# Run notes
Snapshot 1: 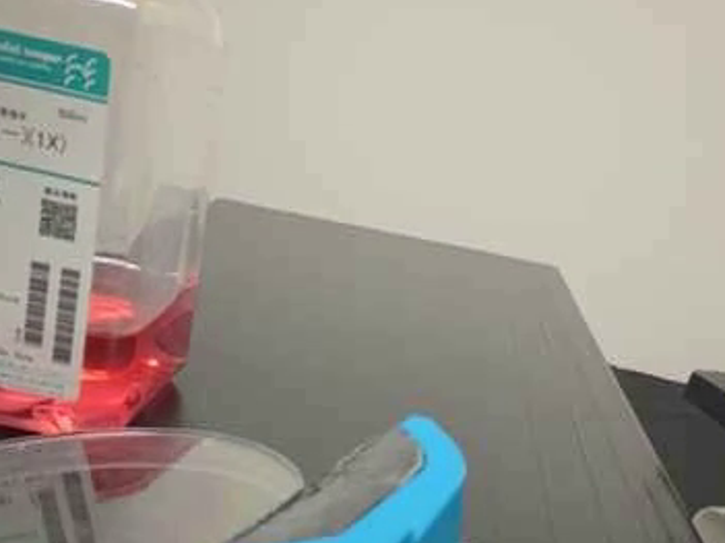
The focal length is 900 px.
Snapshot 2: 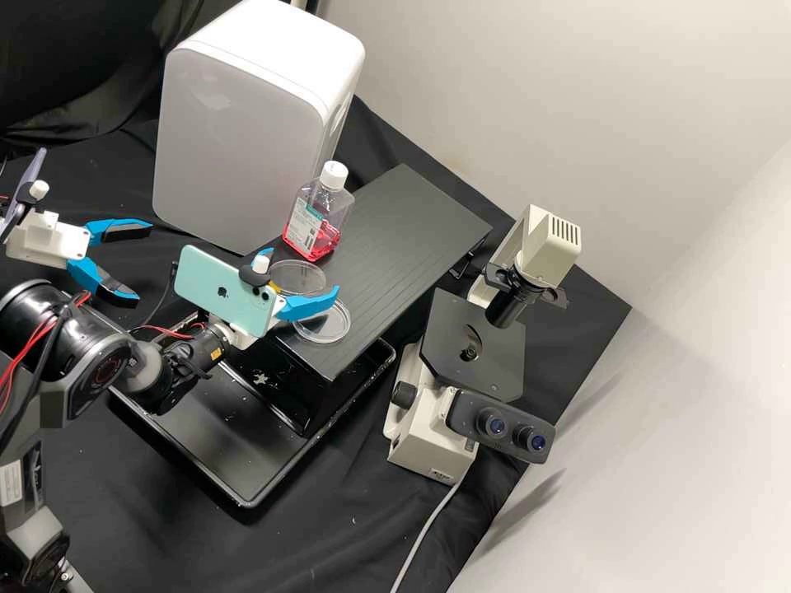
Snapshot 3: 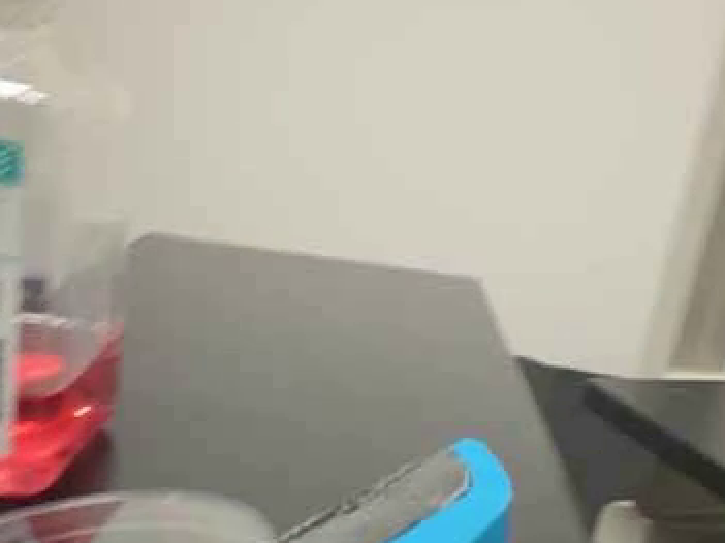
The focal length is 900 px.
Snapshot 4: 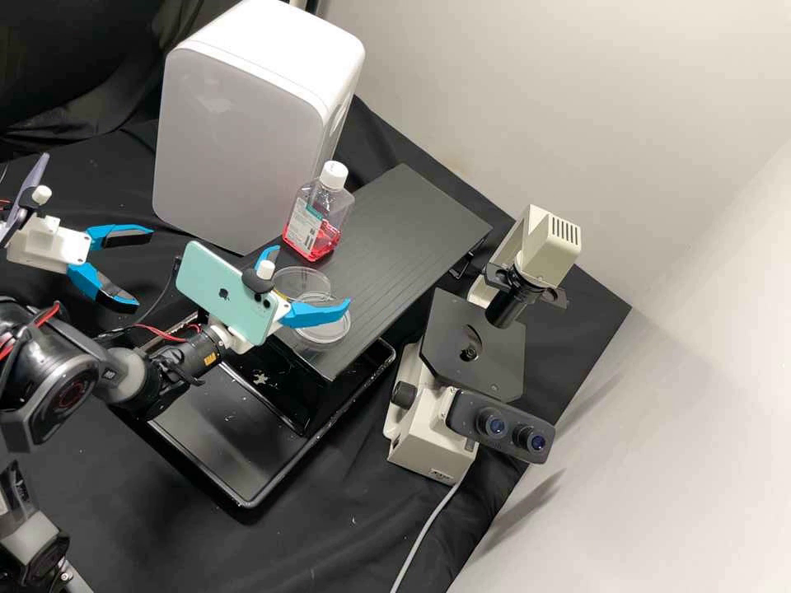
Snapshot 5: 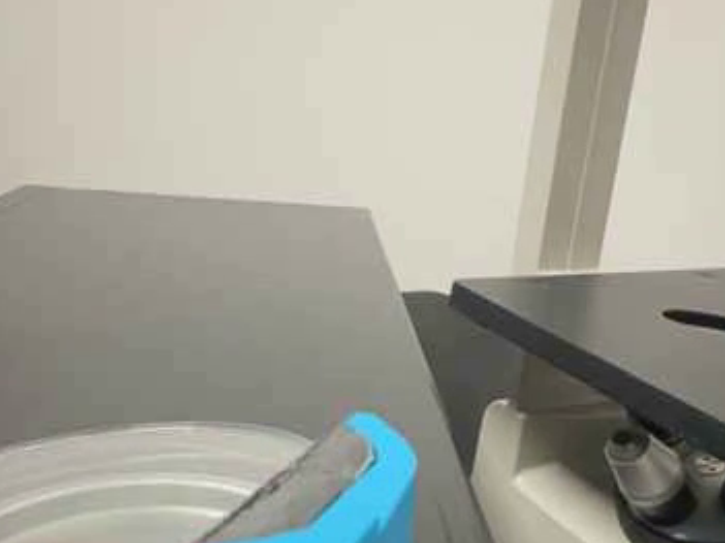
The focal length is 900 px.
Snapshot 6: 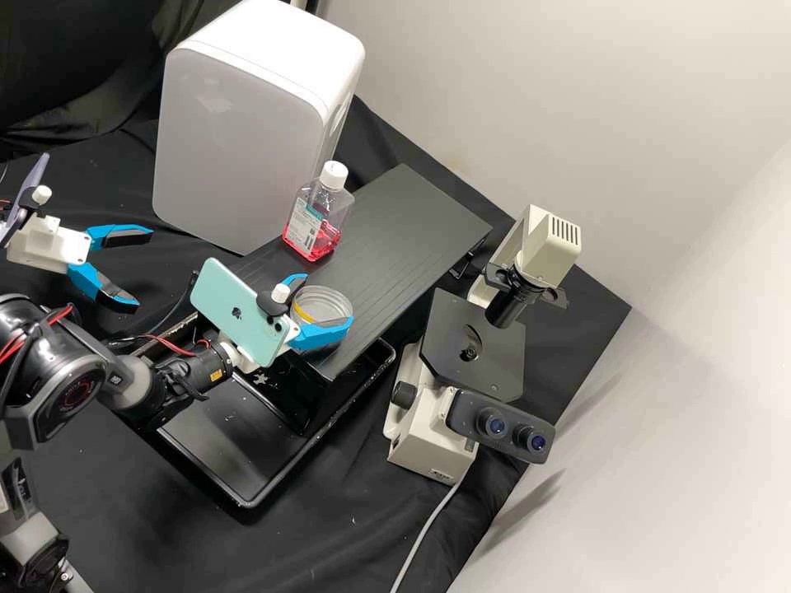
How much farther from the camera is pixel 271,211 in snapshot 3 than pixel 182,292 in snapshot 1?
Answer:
77.9 cm.
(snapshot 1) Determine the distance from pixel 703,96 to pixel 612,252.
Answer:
18.5 cm.
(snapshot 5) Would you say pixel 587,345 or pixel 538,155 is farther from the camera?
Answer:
Pixel 538,155.
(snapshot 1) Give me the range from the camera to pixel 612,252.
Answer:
100.8 cm.
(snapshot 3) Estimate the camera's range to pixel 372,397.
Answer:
38.3 cm.
